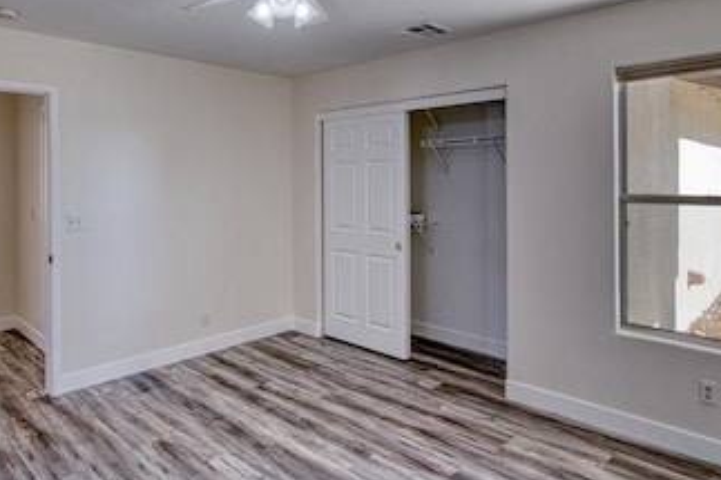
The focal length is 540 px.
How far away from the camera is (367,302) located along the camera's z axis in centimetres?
480

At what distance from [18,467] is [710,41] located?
4.21 m

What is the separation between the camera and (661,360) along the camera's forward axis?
3193 mm

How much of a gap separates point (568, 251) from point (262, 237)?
2.69 meters

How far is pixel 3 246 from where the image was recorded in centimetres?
505

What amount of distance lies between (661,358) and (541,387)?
753 mm

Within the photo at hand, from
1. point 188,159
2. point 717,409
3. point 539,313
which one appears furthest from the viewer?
point 188,159

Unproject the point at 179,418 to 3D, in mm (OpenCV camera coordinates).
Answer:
(-1158, 1088, 3403)

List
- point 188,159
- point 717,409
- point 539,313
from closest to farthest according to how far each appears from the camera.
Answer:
point 717,409, point 539,313, point 188,159

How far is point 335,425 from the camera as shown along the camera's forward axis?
11.2ft

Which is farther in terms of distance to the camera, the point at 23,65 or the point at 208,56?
the point at 208,56

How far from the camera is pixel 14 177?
5041 millimetres

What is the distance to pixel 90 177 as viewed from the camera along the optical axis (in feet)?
12.2

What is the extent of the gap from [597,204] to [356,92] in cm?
219

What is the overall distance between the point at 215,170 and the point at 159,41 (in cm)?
127

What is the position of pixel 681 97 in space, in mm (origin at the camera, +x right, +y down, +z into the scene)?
(1773, -828, 3116)

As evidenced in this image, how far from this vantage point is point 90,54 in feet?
11.8

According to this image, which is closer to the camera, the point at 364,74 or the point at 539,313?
the point at 539,313

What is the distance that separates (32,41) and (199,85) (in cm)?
133

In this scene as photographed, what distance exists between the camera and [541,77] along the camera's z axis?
11.3 feet

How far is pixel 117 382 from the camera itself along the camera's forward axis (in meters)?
3.92

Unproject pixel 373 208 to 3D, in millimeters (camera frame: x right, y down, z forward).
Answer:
(78, -303, 4663)

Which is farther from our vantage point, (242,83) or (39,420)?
(242,83)
